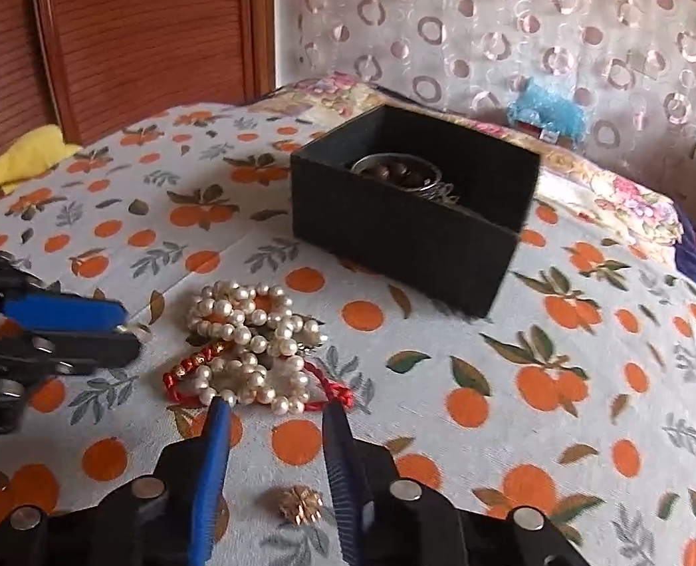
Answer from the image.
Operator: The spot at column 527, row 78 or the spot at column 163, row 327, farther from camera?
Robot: The spot at column 527, row 78
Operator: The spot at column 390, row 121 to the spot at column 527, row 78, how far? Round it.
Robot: ~1.9 m
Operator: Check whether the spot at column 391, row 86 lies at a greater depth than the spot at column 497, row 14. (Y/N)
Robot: Y
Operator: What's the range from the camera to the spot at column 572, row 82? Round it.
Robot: ~1.6 m
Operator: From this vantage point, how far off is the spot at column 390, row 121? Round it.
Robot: ~0.3 m
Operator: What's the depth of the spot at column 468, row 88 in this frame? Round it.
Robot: ~1.8 m
